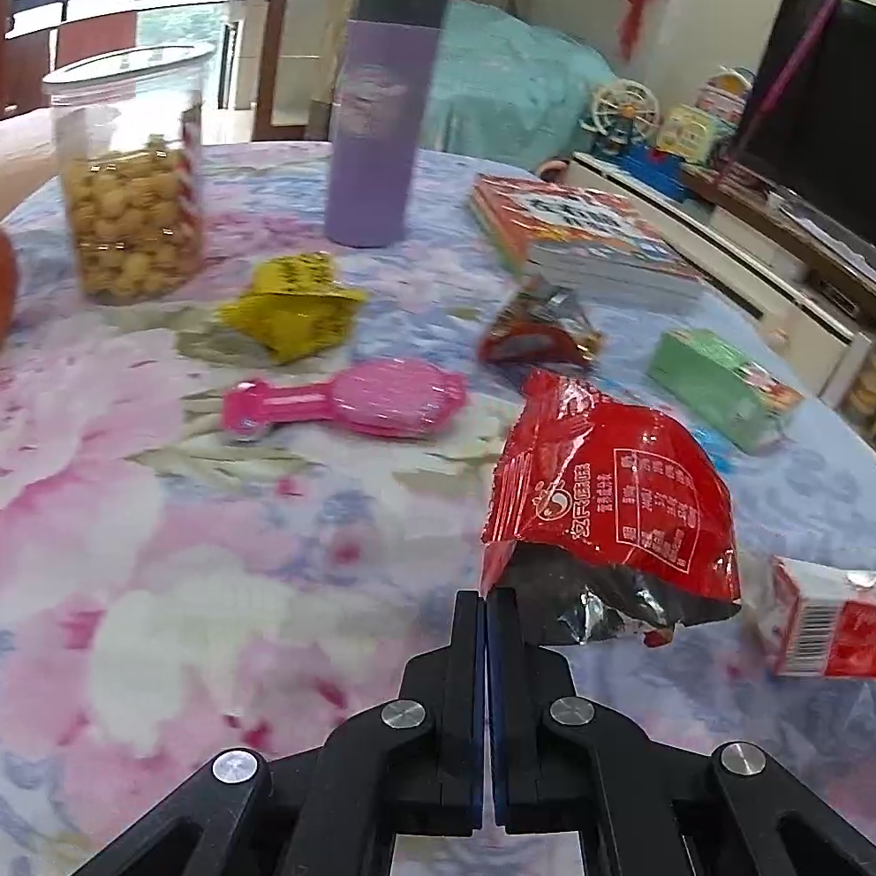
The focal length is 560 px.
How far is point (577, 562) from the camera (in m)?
0.120
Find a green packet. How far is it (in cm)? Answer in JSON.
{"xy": [707, 374], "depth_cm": 31.0}
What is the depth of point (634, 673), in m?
0.186
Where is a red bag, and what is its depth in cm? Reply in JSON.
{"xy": [605, 481], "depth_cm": 12.6}
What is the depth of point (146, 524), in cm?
18.2
